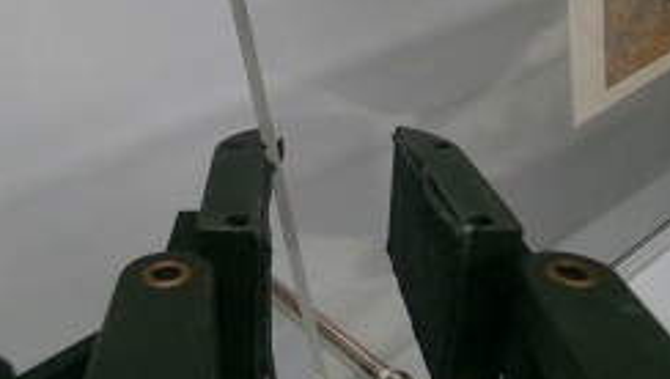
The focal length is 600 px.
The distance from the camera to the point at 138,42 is 216 millimeters.
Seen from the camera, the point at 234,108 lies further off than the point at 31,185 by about 34 millimeters.
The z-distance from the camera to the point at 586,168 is 229 millimeters.
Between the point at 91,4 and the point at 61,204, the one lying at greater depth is the point at 91,4.
